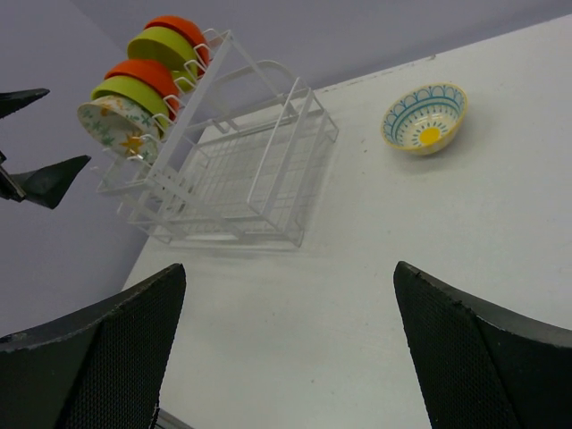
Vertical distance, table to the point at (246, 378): 0.000 metres
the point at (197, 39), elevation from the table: 0.270 metres
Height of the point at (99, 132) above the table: 0.292 metres
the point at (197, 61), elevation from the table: 0.252 metres
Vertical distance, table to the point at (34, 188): 0.323 metres
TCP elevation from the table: 0.305 metres
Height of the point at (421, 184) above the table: 0.000 metres
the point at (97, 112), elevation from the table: 0.314 metres
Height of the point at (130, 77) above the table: 0.311 metres
